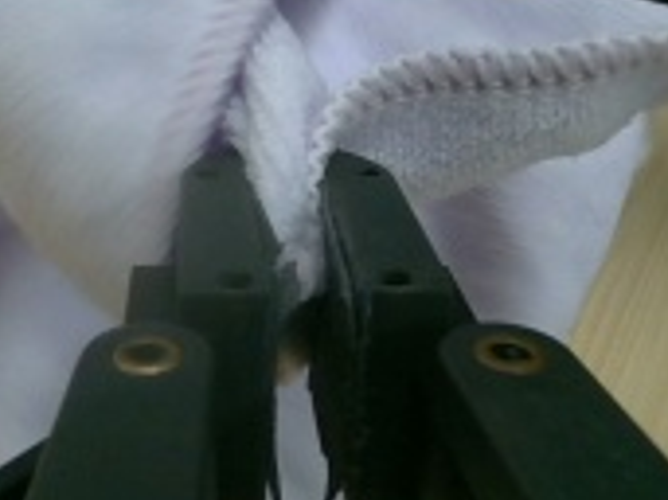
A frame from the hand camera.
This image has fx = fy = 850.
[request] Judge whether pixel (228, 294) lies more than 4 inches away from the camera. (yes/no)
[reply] no
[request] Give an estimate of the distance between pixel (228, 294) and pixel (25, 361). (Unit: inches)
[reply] 6.4 inches
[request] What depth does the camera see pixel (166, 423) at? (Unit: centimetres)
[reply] 6.3 centimetres
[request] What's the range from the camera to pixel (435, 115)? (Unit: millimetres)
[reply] 127 millimetres
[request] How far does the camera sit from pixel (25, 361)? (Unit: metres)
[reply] 0.222 metres
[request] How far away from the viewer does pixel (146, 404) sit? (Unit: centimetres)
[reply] 6.4 centimetres
